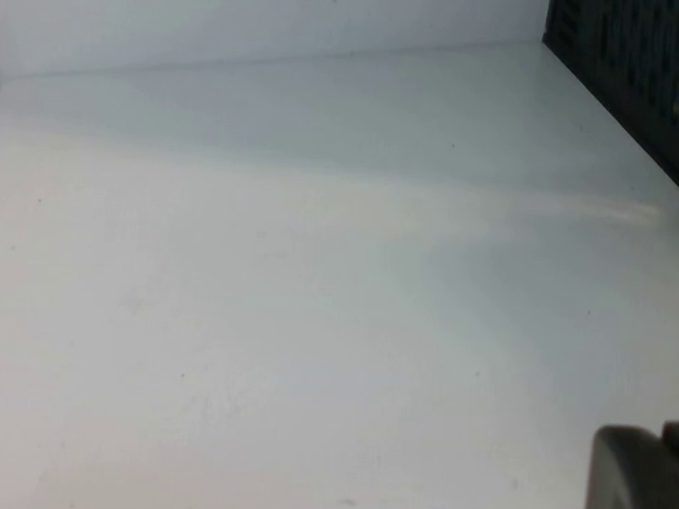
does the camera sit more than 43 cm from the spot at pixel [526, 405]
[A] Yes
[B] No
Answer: B
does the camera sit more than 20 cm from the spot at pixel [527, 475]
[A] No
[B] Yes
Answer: B
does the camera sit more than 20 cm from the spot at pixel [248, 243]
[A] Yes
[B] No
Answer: A
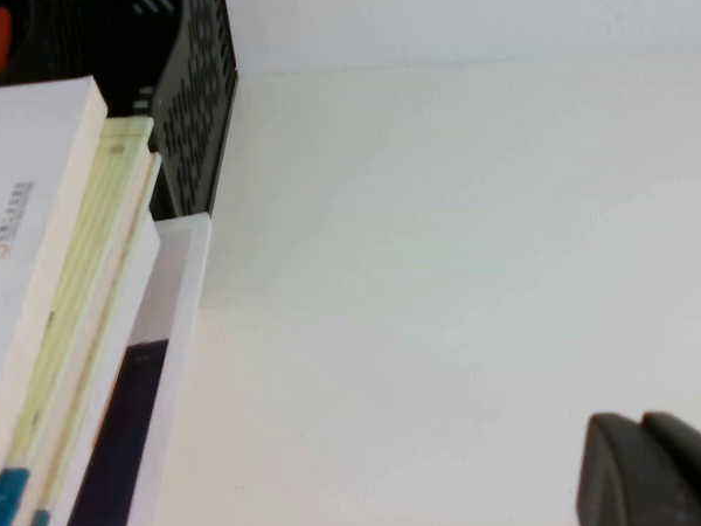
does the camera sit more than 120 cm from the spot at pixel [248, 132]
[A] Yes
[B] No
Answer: B
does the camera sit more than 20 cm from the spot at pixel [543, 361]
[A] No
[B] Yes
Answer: B
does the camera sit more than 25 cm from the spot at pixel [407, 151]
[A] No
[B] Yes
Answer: B
